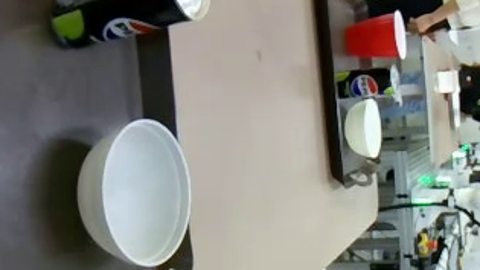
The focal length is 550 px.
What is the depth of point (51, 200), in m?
0.398
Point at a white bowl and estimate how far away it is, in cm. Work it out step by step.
Position in the image: (134, 183)
Edge pixels: (134, 121), (134, 263)
Size in the image = 263 − 121 = 142 px
Real size ≈ 11.5 cm
Depth = focal length × real size ÷ size in the image = 550 × 11.5 ÷ 142 = 44.5 cm
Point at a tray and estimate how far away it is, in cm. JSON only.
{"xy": [0, 112], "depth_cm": 34.8}
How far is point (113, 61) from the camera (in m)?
0.464
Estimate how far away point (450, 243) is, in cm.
328.4
